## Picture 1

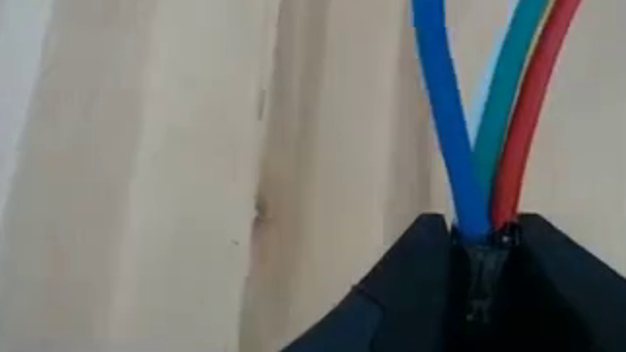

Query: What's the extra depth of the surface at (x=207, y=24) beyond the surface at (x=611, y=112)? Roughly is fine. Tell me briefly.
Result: Around 4cm, I think.
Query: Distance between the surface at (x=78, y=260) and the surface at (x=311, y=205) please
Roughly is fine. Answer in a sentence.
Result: That's roughly 8cm.
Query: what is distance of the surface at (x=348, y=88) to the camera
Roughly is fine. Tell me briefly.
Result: Close to 21cm.
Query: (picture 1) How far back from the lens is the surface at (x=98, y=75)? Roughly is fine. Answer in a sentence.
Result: The depth is 23cm.
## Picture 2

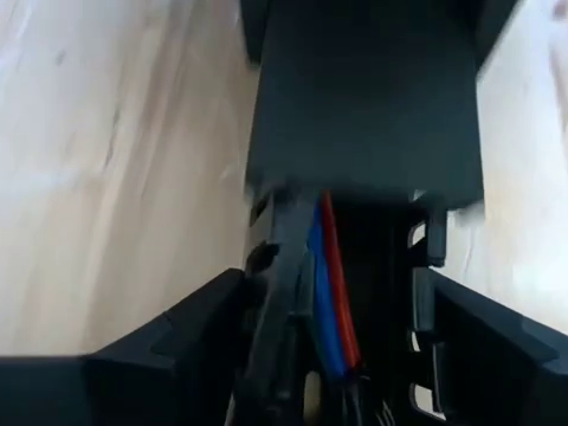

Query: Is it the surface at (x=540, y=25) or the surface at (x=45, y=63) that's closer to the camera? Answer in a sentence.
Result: The surface at (x=45, y=63) is nearer the lens.
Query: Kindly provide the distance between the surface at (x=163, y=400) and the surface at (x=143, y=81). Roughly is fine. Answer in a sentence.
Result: They're about 11cm apart.
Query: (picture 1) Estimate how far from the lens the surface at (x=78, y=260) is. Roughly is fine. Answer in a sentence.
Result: I'd say 22cm.
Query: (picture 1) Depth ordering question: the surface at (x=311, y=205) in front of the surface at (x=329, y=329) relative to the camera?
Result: No
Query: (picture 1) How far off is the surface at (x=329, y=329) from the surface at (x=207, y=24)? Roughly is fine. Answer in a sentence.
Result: That's roughly 17cm.
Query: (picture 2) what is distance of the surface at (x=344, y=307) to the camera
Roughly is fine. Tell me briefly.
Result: 9cm from the camera.
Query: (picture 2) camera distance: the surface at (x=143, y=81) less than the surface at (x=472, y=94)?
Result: No
